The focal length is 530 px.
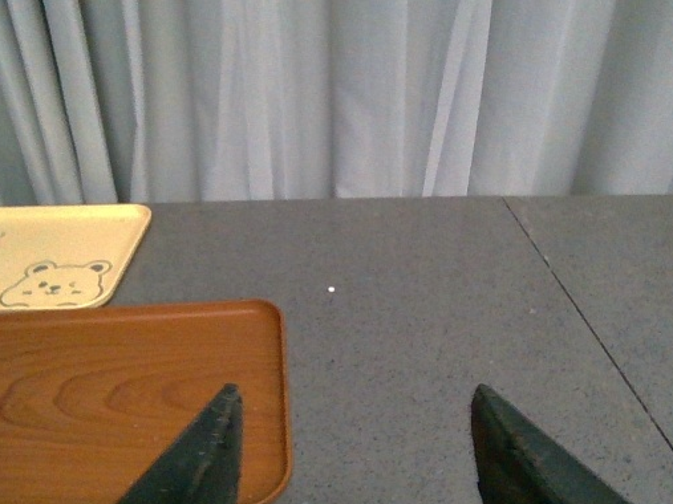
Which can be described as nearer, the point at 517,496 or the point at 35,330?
the point at 517,496

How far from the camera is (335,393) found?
42.2 centimetres

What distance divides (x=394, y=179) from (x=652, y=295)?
1.076 ft

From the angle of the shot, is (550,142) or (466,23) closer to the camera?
(466,23)

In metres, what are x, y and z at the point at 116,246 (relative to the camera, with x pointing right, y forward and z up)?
(-0.264, 0.622, 0.007)

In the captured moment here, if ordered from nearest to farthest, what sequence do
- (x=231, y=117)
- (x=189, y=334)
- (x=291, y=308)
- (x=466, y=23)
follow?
(x=189, y=334), (x=291, y=308), (x=466, y=23), (x=231, y=117)

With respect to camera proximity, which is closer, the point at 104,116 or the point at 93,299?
the point at 93,299

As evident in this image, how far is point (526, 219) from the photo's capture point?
701mm

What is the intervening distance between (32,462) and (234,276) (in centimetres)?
26.7

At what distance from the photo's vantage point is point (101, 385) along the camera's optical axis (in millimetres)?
423

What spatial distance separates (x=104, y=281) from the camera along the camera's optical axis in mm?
557

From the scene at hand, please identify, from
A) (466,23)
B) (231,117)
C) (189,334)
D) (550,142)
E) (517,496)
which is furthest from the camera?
(550,142)

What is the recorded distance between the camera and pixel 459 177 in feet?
2.366

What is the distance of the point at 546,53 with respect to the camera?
2.073ft

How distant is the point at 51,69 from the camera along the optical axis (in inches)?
24.87

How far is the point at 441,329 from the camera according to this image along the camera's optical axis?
495 millimetres

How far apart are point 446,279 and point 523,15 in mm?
312

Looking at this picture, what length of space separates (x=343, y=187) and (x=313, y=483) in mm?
453

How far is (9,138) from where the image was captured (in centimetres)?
68.3

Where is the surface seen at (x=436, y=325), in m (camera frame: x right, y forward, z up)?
(0.094, 0.501, -0.070)

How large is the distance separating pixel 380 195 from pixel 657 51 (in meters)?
0.368

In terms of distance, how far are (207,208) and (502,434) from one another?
0.667 m

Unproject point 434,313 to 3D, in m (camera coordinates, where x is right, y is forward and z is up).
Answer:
(0.095, 0.517, -0.060)
